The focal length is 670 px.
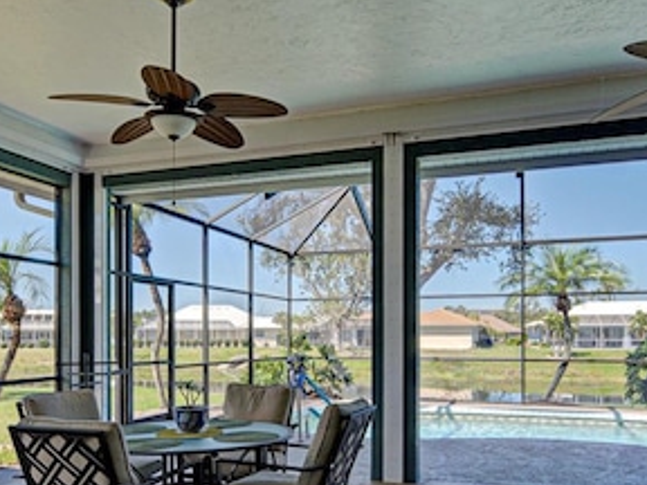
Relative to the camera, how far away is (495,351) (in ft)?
29.1

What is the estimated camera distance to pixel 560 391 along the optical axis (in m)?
8.68

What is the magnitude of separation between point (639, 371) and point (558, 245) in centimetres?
185

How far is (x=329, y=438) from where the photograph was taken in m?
3.22

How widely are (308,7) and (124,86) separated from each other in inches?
70.1

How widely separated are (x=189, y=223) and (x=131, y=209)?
39.5 inches

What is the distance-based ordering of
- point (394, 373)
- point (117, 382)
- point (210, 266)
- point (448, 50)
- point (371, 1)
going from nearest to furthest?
point (371, 1), point (448, 50), point (394, 373), point (117, 382), point (210, 266)

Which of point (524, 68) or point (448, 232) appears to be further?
point (448, 232)

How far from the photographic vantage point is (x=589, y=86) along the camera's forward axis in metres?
5.47

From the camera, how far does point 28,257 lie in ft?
20.1

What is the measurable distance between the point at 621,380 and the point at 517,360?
49.2 inches

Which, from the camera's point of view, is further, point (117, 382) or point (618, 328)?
point (618, 328)

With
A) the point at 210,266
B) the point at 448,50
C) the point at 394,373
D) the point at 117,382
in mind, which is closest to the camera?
the point at 448,50

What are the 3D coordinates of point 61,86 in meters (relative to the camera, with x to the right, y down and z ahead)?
(-2.02, -1.18, 5.14)

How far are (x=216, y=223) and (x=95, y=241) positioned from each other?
2.09m

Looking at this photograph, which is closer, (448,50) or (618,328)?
(448,50)

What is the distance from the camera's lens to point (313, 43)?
4599mm

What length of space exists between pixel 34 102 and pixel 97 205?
4.72 ft

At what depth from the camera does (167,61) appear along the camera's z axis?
15.7 feet

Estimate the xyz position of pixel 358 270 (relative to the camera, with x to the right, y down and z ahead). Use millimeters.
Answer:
(502, 462, 10314)

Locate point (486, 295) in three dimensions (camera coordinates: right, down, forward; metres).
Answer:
(2.04, 0.70, 8.68)

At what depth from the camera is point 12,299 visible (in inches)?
233

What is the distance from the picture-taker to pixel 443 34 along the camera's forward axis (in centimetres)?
453
